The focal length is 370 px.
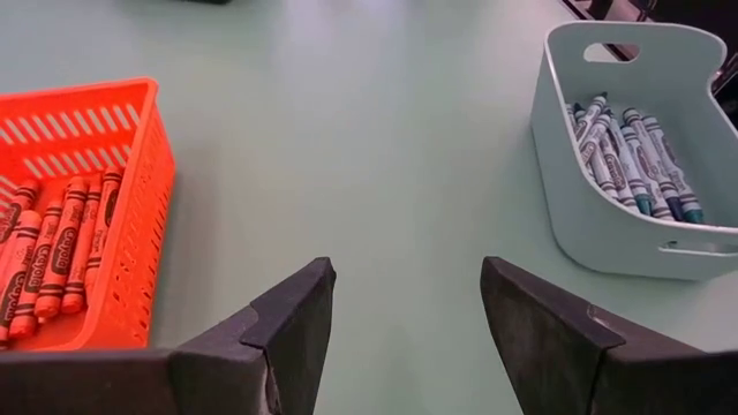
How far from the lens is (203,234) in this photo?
21.1 centimetres

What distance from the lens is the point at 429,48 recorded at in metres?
0.315

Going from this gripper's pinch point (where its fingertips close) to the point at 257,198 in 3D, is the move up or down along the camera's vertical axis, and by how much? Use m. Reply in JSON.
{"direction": "up", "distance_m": 0.026}

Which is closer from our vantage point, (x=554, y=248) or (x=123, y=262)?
(x=123, y=262)

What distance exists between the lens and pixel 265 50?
0.318 metres

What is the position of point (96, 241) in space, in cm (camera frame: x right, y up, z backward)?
(-14.8, -1.7, -19.8)

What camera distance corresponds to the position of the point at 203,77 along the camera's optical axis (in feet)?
0.977

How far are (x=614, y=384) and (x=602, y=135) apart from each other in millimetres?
223

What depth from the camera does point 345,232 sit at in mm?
210

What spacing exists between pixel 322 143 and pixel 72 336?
16.9 centimetres

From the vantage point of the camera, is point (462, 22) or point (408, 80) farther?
point (462, 22)

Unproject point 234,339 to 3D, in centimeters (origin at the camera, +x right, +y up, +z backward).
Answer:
(-2.3, -2.1, -6.1)

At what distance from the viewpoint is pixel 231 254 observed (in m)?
0.203

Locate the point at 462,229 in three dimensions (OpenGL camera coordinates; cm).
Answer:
(5.1, -1.1, -21.0)

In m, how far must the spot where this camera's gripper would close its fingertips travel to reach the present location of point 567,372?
0.051

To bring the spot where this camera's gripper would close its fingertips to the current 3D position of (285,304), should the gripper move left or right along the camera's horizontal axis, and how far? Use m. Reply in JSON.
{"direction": "left", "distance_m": 0.028}

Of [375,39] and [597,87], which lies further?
[375,39]

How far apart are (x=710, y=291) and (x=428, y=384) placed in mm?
151

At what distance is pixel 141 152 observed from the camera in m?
0.178

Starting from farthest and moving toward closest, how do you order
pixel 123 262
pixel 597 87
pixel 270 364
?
pixel 597 87
pixel 123 262
pixel 270 364

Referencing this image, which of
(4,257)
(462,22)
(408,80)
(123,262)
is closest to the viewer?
(123,262)

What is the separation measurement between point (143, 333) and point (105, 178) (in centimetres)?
10.8

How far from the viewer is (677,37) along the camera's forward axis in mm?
223

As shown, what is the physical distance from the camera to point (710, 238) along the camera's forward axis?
141 millimetres

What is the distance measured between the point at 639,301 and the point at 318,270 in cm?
17.2

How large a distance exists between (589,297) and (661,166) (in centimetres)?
10.0

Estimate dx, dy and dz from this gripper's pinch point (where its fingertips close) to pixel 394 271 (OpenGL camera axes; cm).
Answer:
(0.2, -1.3, -8.6)
